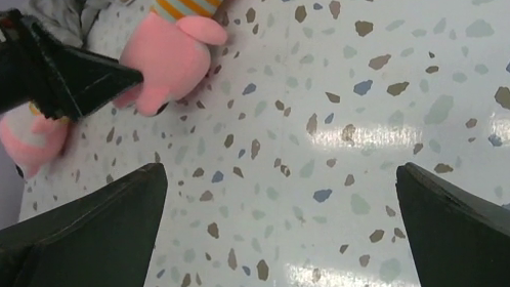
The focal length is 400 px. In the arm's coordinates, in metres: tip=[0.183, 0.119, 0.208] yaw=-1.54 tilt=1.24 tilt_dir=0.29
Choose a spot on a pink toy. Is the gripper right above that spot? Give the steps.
Pink toy: pixel (166, 48)
Spot straight below the gripper: (439, 202)
Gap right in the picture ≈ -0.244 m
Gap up in the picture ≈ 0.168 m
Picture right, in the arm's axes = (cos(yaw), sin(yaw)) = (cos(-1.54), sin(-1.54)) = (0.031, -1.000)
Picture up, in the arm's axes = (-sin(yaw), cos(yaw)) = (1.000, 0.031)
Move = gap right × picture right + gap up × picture up = -0.244 × (0.031, -1.000) + 0.168 × (1.000, 0.031) = (0.160, 0.249) m
Goal = tip + move = (0.183, 0.119) + (0.160, 0.249) = (0.343, 0.368) m
Distance to move = √(0.160² + 0.249²) = 0.296 m
Lined up (within 0.02 m)? 0.296 ≥ 0.02, so no
